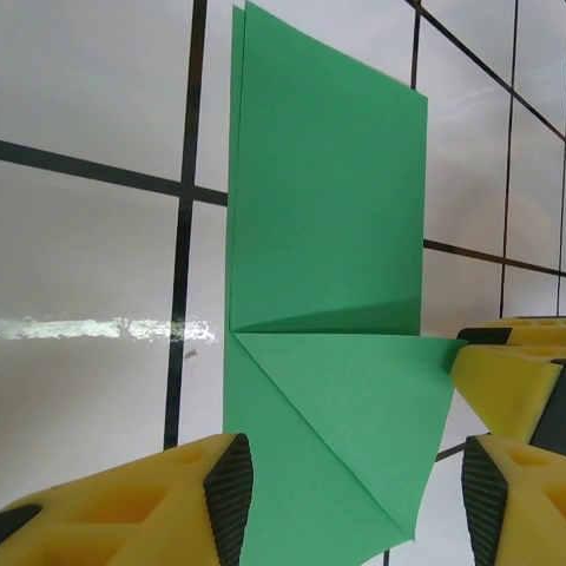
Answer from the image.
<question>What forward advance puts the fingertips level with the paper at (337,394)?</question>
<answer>2.5 in</answer>
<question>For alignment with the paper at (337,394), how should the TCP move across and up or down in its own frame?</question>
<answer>0.2 in left, 1.4 in down</answer>
